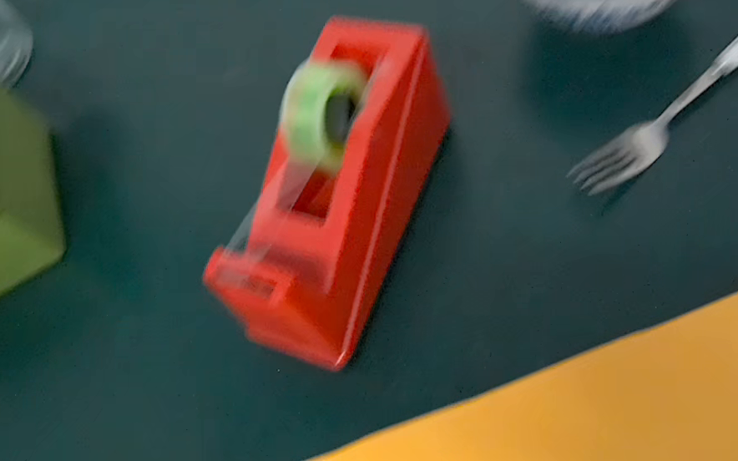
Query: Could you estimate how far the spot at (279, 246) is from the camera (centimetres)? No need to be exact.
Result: Around 26 centimetres.
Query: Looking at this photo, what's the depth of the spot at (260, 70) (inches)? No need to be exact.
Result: I'd say 16 inches.
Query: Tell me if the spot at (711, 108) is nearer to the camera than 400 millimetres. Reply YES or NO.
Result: YES
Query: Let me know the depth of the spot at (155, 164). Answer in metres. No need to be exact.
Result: Close to 0.40 metres.
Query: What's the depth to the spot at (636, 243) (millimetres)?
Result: Close to 268 millimetres.
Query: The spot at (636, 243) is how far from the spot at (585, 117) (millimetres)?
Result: About 80 millimetres, straight-line.
